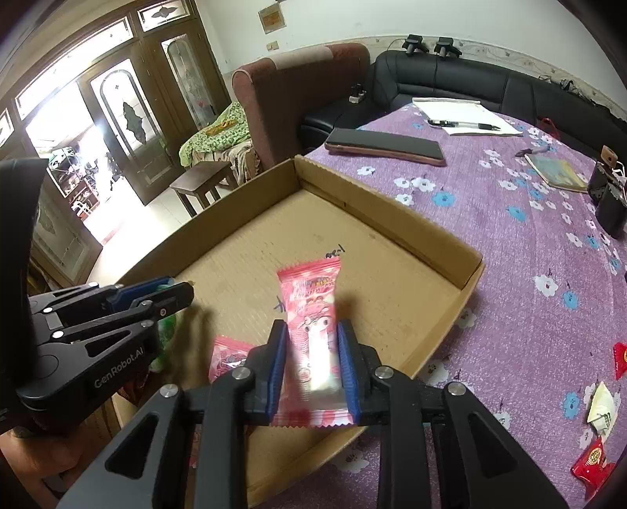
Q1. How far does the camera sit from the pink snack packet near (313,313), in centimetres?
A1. 11.8 cm

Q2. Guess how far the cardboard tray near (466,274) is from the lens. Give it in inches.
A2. 5.5 in

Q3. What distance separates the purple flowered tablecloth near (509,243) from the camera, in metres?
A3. 0.164 m

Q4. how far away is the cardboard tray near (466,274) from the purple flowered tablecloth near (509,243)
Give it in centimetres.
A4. 8.3 cm

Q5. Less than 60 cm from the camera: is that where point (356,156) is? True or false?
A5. True

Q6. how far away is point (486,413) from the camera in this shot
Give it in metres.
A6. 0.049 m

